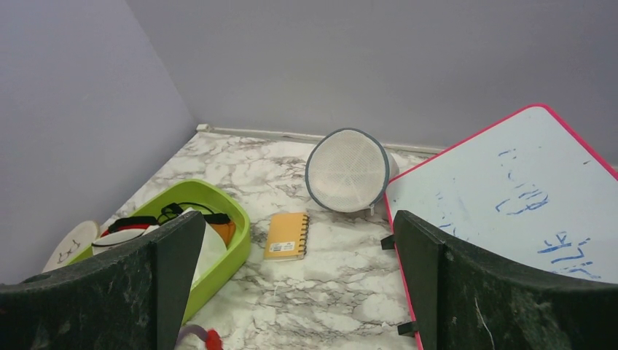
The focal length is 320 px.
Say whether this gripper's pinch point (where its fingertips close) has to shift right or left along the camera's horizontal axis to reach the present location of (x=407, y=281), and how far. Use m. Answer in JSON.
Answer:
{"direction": "right", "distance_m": 0.046}

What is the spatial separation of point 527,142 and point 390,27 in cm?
31.6

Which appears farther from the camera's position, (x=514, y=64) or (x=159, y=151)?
(x=159, y=151)

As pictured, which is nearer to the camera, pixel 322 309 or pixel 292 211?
pixel 322 309

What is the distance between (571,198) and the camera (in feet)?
1.282

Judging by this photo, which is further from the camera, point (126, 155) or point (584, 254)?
point (126, 155)

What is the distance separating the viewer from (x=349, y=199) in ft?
1.941

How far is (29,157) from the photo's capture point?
0.677 metres

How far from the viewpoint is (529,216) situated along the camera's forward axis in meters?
0.413

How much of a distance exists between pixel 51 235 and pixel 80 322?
2.865ft

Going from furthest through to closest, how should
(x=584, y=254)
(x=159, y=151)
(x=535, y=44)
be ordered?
(x=159, y=151) → (x=535, y=44) → (x=584, y=254)

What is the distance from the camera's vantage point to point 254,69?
0.803m

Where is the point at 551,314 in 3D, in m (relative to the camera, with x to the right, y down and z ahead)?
(0.040, 0.023, 0.052)

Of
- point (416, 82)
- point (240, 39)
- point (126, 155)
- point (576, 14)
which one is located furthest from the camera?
point (126, 155)

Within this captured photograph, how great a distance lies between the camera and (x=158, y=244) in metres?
0.104

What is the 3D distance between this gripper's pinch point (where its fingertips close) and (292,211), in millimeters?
539

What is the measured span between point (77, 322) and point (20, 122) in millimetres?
823

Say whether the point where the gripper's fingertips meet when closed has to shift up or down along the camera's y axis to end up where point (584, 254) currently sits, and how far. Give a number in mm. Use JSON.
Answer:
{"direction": "down", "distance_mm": 68}

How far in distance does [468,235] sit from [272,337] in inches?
13.35

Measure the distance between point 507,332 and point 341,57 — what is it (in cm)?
68.4

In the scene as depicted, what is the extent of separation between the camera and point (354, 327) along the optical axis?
0.484 meters

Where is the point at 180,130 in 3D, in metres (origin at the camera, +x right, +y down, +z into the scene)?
(-0.425, -0.153, 1.022)

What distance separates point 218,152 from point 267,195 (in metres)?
0.264

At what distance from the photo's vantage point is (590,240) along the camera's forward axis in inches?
13.98

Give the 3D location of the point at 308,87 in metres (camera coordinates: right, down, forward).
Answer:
(-0.007, -0.220, 0.777)

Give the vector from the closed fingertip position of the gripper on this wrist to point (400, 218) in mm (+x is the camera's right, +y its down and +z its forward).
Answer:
(46, 0, -9)

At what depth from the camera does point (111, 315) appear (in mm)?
79
